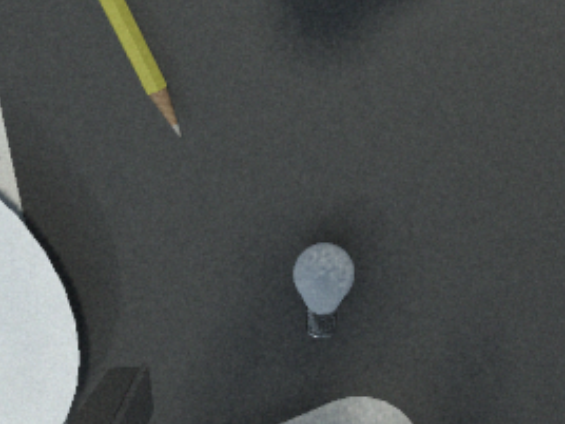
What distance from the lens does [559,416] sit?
365 millimetres

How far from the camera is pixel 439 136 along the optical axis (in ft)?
1.024

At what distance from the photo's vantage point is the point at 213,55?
31.2cm

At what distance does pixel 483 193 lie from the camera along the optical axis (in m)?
0.320

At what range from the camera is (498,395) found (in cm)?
36.4

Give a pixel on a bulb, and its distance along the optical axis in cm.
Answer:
(323, 285), 32.4 cm
